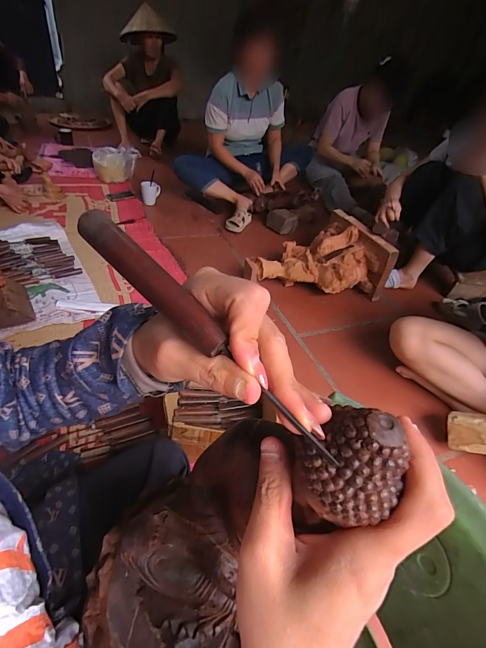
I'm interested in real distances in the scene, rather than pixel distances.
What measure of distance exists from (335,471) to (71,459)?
72.2cm

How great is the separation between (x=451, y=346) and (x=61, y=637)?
101.0 centimetres

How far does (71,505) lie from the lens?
45.2cm

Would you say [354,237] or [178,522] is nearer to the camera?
[178,522]

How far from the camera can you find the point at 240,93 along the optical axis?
58.70 inches

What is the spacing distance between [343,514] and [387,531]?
1.8 cm

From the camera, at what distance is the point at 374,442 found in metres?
0.138

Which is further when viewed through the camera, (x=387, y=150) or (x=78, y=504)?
(x=387, y=150)

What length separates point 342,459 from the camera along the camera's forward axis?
0.144 metres

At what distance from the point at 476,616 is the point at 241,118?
177.9 cm

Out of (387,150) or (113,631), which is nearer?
(113,631)

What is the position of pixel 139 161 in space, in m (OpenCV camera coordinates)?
(-0.617, -0.932, 1.876)

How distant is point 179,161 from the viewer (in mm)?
1715

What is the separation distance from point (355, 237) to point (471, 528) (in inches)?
46.52

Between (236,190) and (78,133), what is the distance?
1388mm

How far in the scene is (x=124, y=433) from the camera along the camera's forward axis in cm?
73.8

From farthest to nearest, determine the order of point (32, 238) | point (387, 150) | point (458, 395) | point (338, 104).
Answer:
1. point (387, 150)
2. point (338, 104)
3. point (32, 238)
4. point (458, 395)

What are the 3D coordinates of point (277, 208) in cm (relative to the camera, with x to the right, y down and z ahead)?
(15.6, -57.3, 169.2)

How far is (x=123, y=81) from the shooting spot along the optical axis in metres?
2.039

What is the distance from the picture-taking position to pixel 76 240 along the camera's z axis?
1257 mm

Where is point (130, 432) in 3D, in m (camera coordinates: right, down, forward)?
(-0.277, 0.264, 0.746)

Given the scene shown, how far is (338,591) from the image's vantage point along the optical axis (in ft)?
0.453

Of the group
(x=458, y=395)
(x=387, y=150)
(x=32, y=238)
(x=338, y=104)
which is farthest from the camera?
(x=387, y=150)
